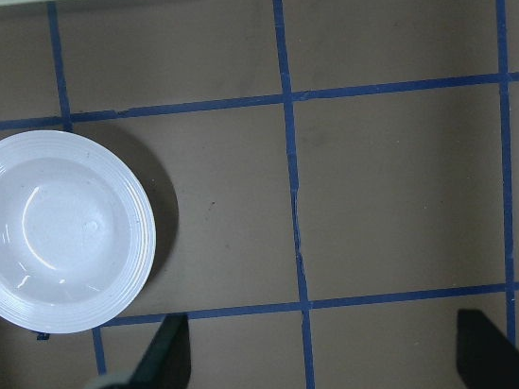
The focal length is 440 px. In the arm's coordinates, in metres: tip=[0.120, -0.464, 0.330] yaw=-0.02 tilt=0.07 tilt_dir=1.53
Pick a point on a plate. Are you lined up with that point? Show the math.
Plate: at (62, 230)
Going straight down, the gripper lands at: (299, 200)
Gap right in the image ≈ -0.267 m
Gap up in the image ≈ -0.027 m
Image right, in the arm's axes = (cos(yaw), sin(yaw)) = (cos(-0.02), sin(-0.02)) = (1.000, -0.020)
Image up, in the arm's axes = (-sin(yaw), cos(yaw)) = (0.020, 1.000)
Move = gap right * image right + gap up * image up = -0.267 * (1.000, -0.020) + (-0.027) * (0.020, 1.000) = (-0.268, -0.022) m
Goal = tip + move = (0.120, -0.464) + (-0.268, -0.022) = (-0.148, -0.486) m
Distance to move = sqrt((-0.268)^2 + (-0.022)^2) = 0.269 m
Lined up (within 0.02 m)? 0.269 >= 0.02, so no
